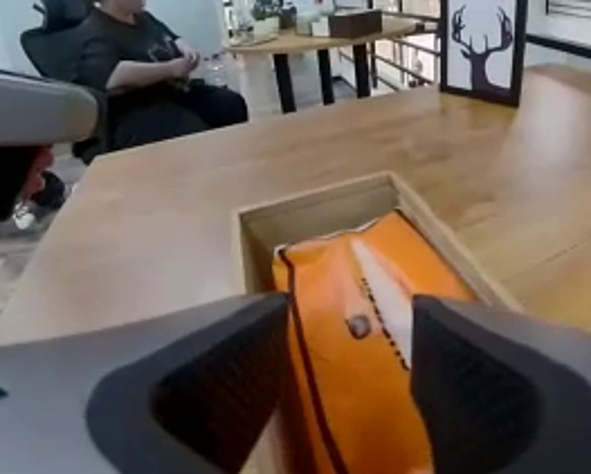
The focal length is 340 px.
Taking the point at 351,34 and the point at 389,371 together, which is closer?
the point at 389,371

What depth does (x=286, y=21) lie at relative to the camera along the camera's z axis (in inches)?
61.73

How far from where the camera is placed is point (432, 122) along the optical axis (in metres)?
0.455

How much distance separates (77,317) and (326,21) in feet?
4.457

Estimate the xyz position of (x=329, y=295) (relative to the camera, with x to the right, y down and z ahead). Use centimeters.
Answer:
(1.5, 2.8, 16.4)

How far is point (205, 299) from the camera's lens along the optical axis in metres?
0.283

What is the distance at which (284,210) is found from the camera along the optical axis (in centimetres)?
23.1

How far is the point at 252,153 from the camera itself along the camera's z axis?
46.9 cm

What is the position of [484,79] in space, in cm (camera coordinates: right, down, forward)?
(31.0, -24.5, 45.9)

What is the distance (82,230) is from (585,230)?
0.525m

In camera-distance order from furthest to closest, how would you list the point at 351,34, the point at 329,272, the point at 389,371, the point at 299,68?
the point at 299,68
the point at 351,34
the point at 329,272
the point at 389,371

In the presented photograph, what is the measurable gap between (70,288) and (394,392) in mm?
310

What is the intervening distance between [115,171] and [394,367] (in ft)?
1.629

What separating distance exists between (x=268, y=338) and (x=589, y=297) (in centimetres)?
23.8

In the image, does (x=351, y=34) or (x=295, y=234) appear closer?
(x=295, y=234)

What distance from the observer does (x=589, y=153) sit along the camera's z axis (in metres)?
0.320

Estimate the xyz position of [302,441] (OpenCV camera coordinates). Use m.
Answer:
(0.001, 0.074, 0.122)

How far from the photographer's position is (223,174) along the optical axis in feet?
1.433

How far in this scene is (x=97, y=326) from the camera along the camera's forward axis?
27.4 centimetres

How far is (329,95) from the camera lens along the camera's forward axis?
1940 mm

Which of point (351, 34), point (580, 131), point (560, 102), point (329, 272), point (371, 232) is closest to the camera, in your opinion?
point (329, 272)

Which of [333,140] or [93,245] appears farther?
[333,140]

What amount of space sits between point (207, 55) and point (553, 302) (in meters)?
3.302
